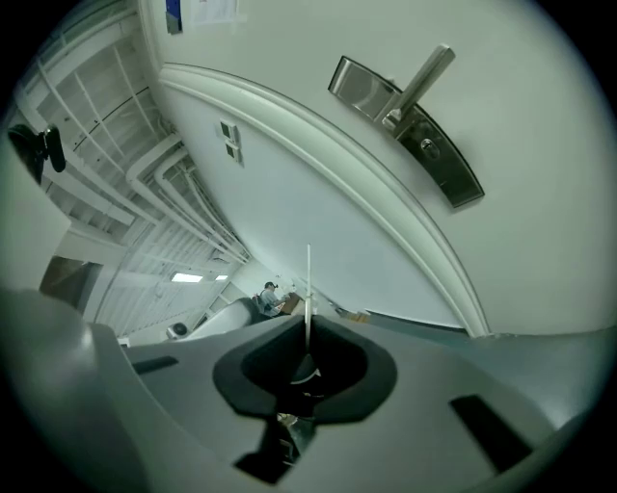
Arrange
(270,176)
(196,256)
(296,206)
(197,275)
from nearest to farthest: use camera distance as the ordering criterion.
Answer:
(270,176), (296,206), (196,256), (197,275)

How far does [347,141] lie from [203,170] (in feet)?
4.293

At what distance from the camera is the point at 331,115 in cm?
23.1

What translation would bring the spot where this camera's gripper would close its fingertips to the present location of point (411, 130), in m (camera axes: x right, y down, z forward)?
(0.167, -0.235, 0.061)

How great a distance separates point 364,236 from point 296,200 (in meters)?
0.301

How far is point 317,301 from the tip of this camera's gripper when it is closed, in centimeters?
218.4

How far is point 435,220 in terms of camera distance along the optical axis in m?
0.270

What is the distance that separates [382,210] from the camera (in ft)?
1.093

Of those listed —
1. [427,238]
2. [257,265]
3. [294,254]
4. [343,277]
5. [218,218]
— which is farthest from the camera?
[257,265]

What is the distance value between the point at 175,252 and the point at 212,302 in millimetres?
3238

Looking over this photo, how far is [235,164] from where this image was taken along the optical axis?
0.623 m

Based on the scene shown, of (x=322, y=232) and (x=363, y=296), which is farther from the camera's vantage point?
(x=363, y=296)

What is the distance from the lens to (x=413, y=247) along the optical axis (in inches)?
13.94

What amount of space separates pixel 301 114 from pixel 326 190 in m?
0.217

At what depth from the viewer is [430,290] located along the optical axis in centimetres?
46.1

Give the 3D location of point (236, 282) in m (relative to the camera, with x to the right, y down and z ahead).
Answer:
(-2.396, 1.233, 4.382)

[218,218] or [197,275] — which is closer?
[218,218]

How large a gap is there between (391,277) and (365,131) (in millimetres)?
573

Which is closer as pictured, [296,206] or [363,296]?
[296,206]

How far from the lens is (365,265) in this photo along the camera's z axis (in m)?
0.654

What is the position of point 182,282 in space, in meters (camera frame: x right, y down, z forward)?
(-2.628, 0.779, 2.391)

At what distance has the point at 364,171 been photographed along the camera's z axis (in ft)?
0.963

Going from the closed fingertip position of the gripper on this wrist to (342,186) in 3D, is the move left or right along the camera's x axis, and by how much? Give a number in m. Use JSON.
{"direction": "right", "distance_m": 0.088}

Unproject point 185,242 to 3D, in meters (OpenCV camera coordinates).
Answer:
(-2.075, -0.046, 1.995)

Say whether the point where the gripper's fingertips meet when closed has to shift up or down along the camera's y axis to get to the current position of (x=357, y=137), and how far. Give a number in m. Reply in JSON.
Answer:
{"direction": "up", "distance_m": 0.267}

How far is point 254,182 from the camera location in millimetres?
663

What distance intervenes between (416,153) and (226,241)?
333.5cm
